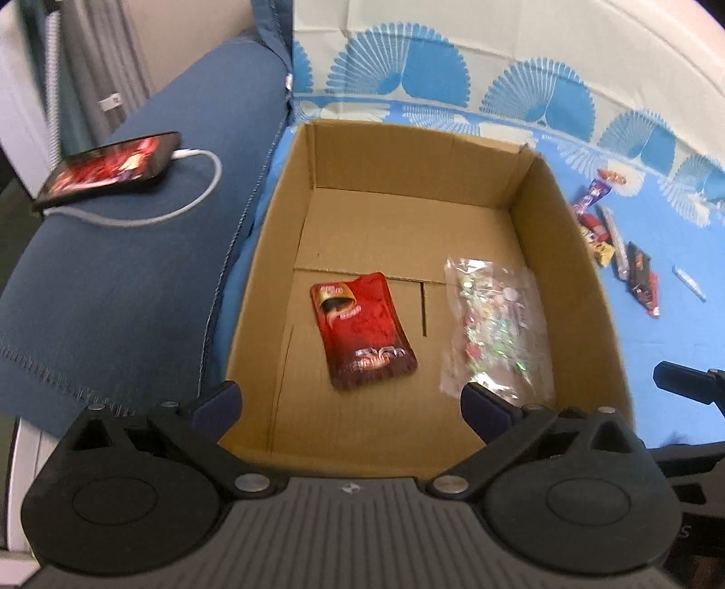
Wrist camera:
The range from the camera to the red pouch near column 363, row 331 is 12 inches.
In camera coordinates, the cardboard box near column 585, row 272 has a depth of 10 inches.
The photo places the spot at column 92, row 415 at a depth of 3 inches.
Given the spot at column 565, row 457 and the phone near column 109, row 170, the farther one from the lens is the phone near column 109, row 170.
The direct distance between the cardboard box near column 585, row 272 and the red pouch near column 363, row 331 works out to 9 inches.
A straight line from the spot at column 189, row 284 to the phone near column 109, row 170 would be 5 inches long.
